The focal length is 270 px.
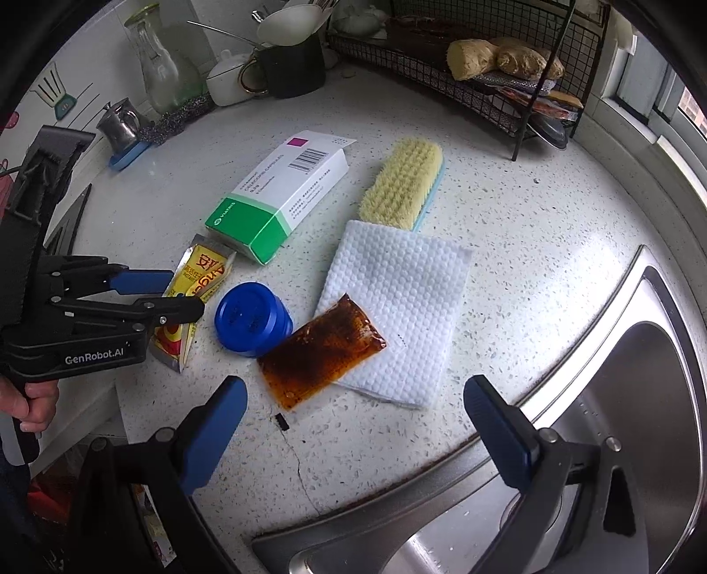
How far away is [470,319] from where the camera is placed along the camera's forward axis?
0.517 ft

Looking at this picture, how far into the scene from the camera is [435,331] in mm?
152

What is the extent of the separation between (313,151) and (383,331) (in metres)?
0.156

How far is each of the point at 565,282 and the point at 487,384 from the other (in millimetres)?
129

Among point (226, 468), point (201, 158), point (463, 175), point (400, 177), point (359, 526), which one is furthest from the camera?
point (201, 158)

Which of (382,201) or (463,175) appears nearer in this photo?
(382,201)

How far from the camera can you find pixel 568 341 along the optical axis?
0.459 feet

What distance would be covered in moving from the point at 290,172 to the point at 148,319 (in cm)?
14.6

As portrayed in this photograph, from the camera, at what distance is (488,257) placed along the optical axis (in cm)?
17.1

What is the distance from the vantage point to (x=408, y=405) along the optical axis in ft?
0.452

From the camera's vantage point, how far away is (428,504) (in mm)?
117

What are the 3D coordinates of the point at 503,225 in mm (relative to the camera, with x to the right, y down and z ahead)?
(114, -58, 180)

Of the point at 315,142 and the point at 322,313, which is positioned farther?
the point at 315,142

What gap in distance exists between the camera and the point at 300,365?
149mm

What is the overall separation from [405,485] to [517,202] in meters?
0.224

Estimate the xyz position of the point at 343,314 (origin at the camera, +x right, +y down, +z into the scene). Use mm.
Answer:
(-7, 8, 156)

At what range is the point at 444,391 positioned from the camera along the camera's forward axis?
14.3 cm

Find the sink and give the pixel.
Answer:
(619, 398)
